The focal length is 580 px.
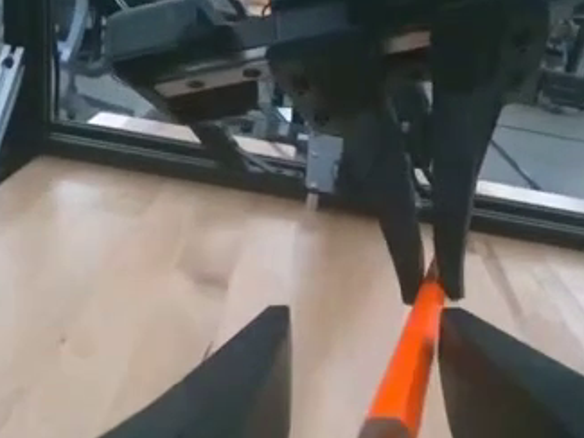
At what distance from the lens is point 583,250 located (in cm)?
65.1

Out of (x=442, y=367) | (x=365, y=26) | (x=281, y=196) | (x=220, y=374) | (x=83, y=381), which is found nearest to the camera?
(x=220, y=374)

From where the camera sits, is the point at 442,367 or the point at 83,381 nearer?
the point at 442,367

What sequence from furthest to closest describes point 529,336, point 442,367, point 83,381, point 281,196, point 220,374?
point 281,196
point 529,336
point 83,381
point 442,367
point 220,374

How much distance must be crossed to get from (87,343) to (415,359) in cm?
31.2

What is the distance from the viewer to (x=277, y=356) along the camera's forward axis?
85mm

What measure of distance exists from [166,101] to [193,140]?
485mm

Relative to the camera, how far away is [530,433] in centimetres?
7.0

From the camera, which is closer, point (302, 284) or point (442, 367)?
point (442, 367)

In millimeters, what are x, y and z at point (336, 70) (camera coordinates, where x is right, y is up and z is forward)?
(13, 43, 171)

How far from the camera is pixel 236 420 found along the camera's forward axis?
6.5 cm

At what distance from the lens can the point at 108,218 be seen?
0.524 meters

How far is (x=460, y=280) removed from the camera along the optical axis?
0.163 meters

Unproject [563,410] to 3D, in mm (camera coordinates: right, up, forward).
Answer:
(31, -22, 66)

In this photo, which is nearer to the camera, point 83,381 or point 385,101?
point 385,101

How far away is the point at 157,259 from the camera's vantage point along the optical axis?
47.3 centimetres

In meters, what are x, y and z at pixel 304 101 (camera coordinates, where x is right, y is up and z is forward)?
(0.004, 0.036, 0.179)

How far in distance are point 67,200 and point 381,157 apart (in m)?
0.441

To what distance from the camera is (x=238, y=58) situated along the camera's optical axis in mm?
190

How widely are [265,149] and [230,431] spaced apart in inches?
25.08

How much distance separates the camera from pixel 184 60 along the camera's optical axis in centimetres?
18.4

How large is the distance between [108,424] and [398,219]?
22.0 centimetres

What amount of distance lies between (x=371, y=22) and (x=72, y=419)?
255mm
